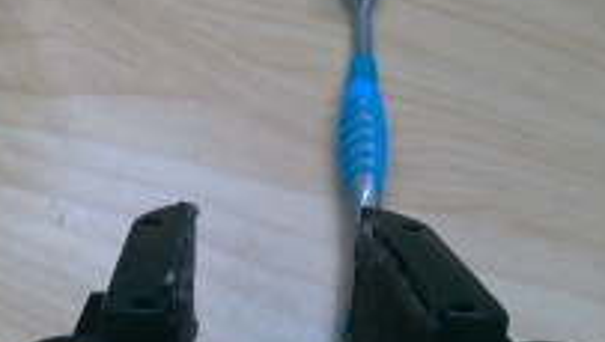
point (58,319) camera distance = 14.8 centimetres
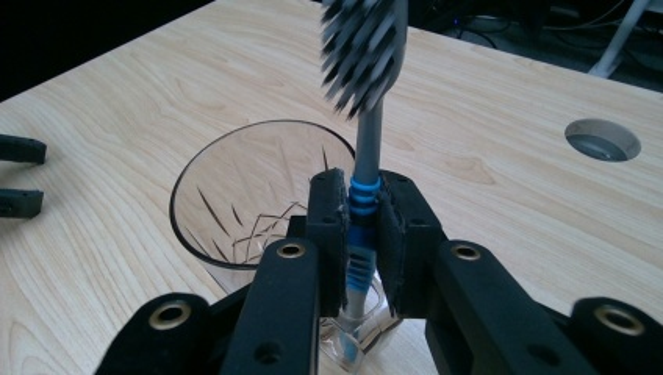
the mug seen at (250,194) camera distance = 18.3 centimetres
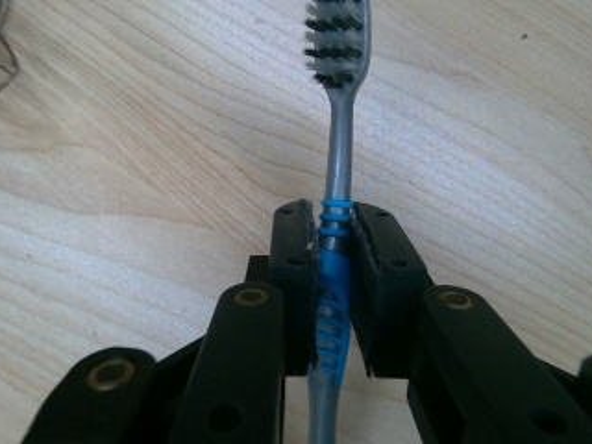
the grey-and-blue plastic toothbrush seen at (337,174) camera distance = 9.7 centimetres
